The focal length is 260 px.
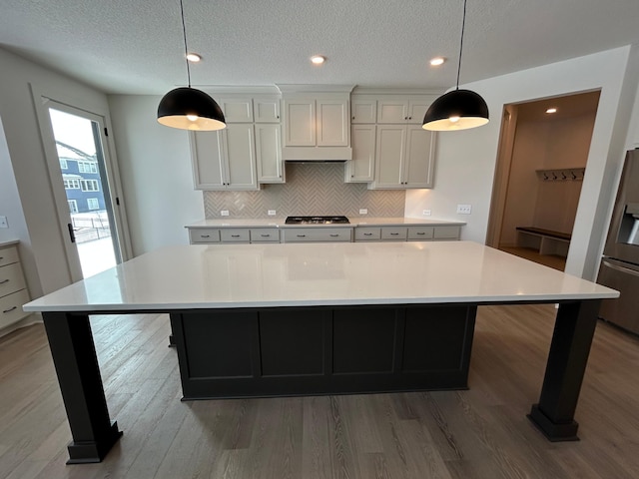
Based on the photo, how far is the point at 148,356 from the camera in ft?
7.13

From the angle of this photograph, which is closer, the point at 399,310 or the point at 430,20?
the point at 399,310

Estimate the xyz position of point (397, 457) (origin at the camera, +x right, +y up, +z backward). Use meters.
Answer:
(0.41, -1.15, -1.37)

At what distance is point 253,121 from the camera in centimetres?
343

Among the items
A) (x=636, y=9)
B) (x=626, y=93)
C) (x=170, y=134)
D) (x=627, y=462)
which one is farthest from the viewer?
(x=170, y=134)

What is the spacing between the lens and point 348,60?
2.64m

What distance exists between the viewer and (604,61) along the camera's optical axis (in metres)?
2.46

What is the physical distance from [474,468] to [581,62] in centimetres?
364

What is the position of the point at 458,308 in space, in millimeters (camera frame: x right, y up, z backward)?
(905, -451, -1692)

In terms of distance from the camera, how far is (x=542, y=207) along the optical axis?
18.1 ft

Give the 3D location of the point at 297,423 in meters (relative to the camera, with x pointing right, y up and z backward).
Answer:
(-0.13, -1.10, -1.56)

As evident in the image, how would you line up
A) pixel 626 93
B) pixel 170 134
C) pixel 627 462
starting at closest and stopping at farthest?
pixel 627 462, pixel 626 93, pixel 170 134

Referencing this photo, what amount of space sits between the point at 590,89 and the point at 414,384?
3.27 m

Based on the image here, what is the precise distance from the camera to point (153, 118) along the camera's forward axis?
3.65 metres

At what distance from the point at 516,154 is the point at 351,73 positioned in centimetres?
442

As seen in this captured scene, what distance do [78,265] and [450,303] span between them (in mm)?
3890

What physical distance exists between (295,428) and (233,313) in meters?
0.76

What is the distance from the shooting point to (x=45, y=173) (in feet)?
8.87

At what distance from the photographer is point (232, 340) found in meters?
1.65

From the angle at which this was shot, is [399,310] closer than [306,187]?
Yes

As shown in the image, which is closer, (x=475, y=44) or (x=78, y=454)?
(x=78, y=454)

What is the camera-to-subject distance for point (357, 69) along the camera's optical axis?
9.33 ft

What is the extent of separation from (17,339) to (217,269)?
2.48m
